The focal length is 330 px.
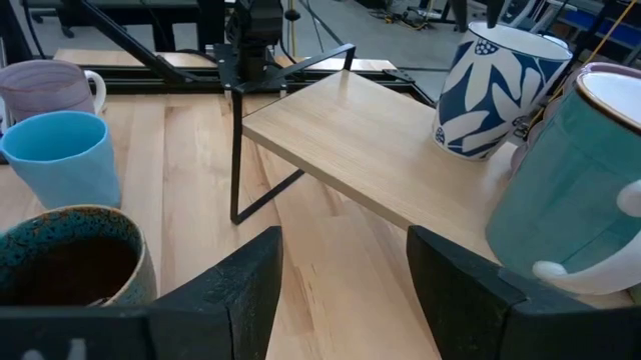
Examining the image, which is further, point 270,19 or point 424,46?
point 424,46

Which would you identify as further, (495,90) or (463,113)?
(463,113)

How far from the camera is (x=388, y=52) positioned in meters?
3.388

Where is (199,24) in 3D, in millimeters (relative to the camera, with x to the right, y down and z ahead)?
(-309, -411, 841)

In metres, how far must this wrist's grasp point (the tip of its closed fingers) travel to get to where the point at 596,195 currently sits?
0.144

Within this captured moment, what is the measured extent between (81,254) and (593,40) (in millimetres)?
3850

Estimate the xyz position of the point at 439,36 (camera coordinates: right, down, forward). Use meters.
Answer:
(1.552, -1.879, 4.162)

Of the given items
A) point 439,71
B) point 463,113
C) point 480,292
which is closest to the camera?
point 480,292

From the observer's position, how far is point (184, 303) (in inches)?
2.30

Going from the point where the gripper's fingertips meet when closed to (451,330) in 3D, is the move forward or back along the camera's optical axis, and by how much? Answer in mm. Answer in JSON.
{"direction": "back", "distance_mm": 30}

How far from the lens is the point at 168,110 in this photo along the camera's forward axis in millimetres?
554

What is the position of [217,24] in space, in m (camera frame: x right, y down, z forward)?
(-0.263, -0.413, 0.845)

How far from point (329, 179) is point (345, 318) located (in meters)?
0.155

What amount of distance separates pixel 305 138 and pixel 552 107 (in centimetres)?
20.6

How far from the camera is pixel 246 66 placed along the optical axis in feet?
1.980

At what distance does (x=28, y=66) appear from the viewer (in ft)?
1.294

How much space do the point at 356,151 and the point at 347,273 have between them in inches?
5.97

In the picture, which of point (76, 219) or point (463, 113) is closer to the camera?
point (76, 219)

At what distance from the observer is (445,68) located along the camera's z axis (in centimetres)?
332.2

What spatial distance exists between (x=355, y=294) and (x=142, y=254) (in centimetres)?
22.0

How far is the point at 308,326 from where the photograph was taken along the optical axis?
1.047ft

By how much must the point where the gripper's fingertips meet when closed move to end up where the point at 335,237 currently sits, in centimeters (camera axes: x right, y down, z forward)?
(1.0, 5.1, 30.0)

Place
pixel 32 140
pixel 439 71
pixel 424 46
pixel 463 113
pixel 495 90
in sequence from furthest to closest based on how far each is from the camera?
pixel 424 46 → pixel 439 71 → pixel 32 140 → pixel 463 113 → pixel 495 90

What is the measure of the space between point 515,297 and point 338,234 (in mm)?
355

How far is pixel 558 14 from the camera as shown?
296.7 cm

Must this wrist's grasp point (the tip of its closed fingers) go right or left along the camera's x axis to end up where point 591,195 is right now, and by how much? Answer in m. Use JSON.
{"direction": "right", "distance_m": 0.131}

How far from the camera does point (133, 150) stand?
1.524ft
